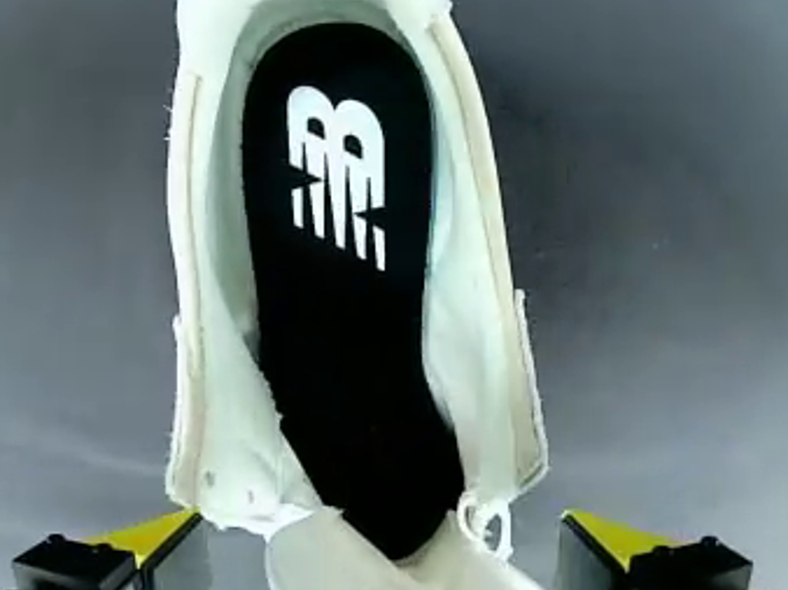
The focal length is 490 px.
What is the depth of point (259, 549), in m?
0.26
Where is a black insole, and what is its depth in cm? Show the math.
Pixel: (350, 283)
Edges: (256, 300), (424, 286)
Span in the image = √((424 - 256)² + (300 - 286)²) = 169 px
Physical span ≈ 5.7 cm
Distance = focal length · physical span / span in the image = 490 · 5.7 / 169 = 16.5 cm
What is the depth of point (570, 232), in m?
0.20
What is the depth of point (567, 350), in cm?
22.5
